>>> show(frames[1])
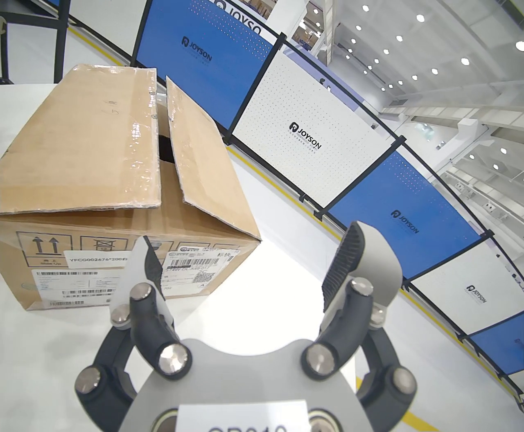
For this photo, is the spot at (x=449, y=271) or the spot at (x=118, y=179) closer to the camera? The spot at (x=118, y=179).
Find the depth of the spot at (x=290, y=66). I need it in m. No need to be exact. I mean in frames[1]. 1.9 m.
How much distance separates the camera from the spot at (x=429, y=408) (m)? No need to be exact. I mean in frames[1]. 1.3 m.
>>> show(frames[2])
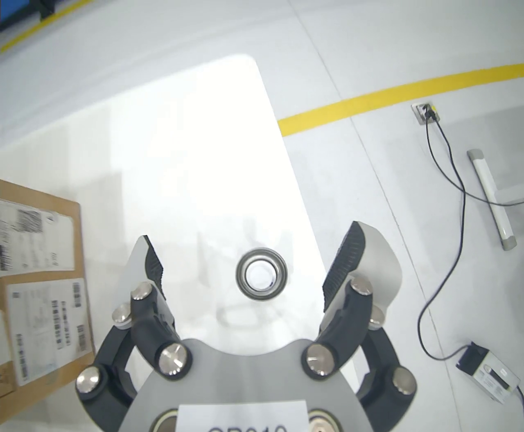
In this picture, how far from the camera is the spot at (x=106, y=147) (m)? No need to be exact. 0.3 m.
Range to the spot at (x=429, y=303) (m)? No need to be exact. 0.7 m.
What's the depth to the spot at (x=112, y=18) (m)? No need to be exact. 1.2 m.
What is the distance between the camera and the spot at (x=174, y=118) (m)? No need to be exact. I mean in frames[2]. 0.3 m.
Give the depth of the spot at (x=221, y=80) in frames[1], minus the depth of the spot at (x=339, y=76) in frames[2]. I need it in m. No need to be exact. 1.1 m.
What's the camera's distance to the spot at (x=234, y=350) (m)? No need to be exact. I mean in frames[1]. 0.3 m.
